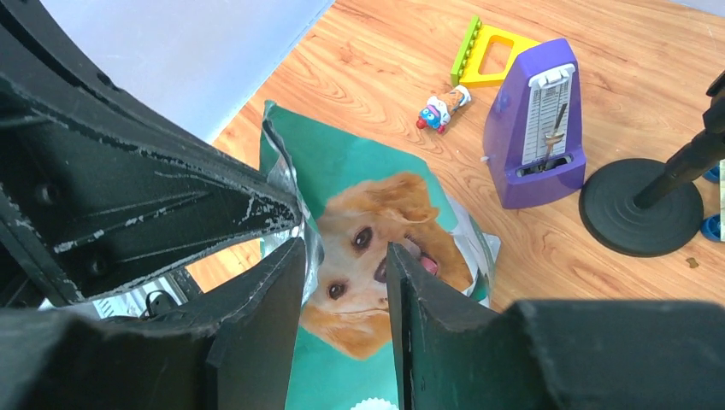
Edge to edge, the purple metronome spans 10.6 cm.
Looking at the purple metronome and the bag, what sits nearer the lens is the bag.
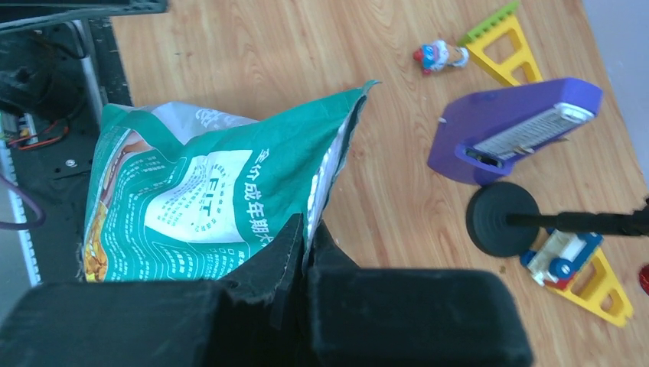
Looking at the purple metronome and the toy car @ (566, 251), what sits nearer the lens is the purple metronome.
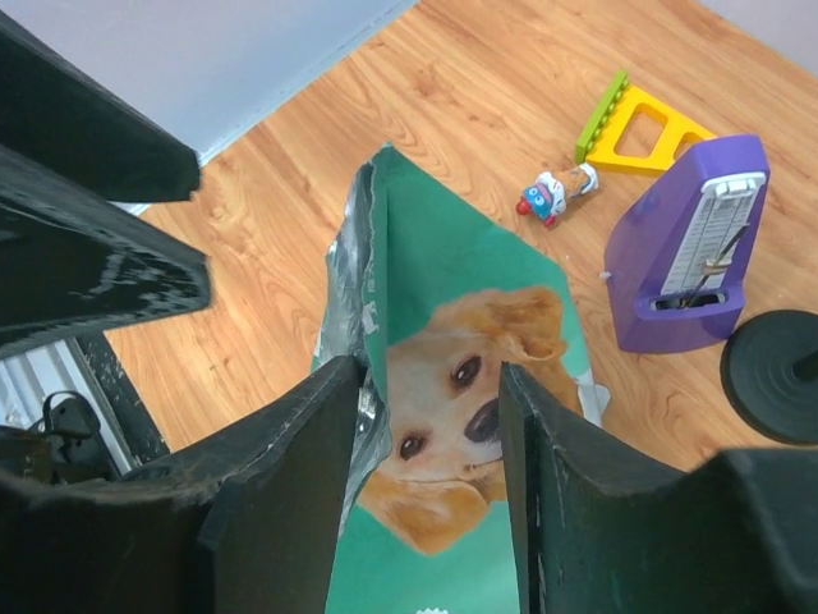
Looking at the purple metronome and the bag, what sits nearer the lens is the bag.
